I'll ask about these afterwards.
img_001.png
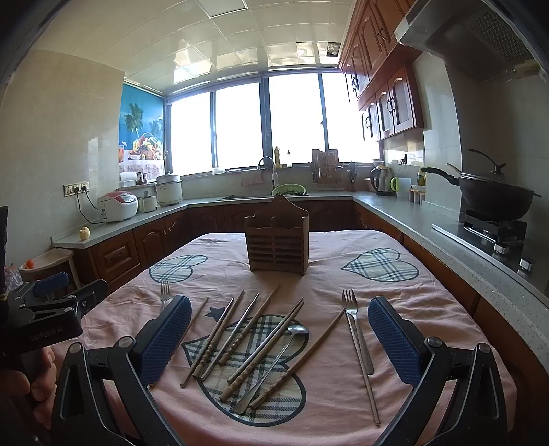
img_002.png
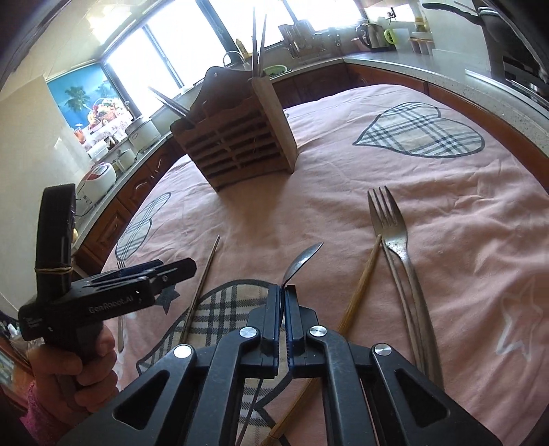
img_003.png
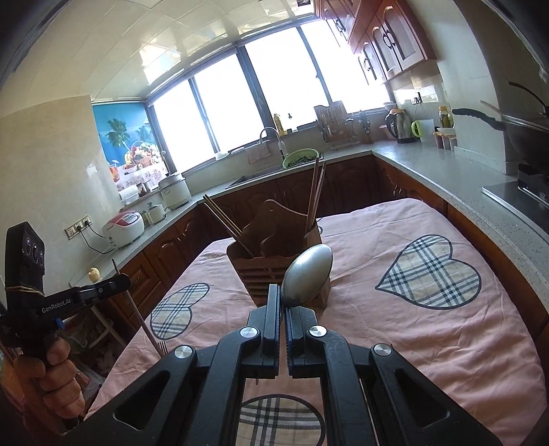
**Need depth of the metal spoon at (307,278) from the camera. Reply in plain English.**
The depth at the metal spoon at (307,278) is 9.9cm.

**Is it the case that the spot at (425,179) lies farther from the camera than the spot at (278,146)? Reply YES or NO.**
NO

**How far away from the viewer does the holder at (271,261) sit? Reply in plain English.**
The distance between the camera and the holder at (271,261) comes out to 30.6cm.

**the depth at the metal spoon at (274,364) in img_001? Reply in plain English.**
The metal spoon at (274,364) in img_001 lies at roughly 23.0cm from the camera.

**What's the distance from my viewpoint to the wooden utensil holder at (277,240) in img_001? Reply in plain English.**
The camera sees the wooden utensil holder at (277,240) in img_001 at a depth of 46.2cm.

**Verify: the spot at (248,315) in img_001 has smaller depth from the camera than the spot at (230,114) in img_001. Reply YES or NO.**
YES

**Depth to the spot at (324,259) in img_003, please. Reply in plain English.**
Looking through the camera, the spot at (324,259) in img_003 is about 10.5cm away.

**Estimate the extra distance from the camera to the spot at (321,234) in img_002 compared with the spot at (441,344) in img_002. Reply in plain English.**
The extra depth of the spot at (321,234) in img_002 over the spot at (441,344) in img_002 is 9.3cm.

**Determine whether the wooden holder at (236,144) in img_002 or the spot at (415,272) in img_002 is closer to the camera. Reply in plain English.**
Weighing the wooden holder at (236,144) in img_002 against the spot at (415,272) in img_002 for camera distance, the nearer is the spot at (415,272) in img_002.

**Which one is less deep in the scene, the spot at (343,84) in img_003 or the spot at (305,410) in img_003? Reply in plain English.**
Comparing the spot at (343,84) in img_003 with the spot at (305,410) in img_003, the nearer to the camera is the spot at (305,410) in img_003.

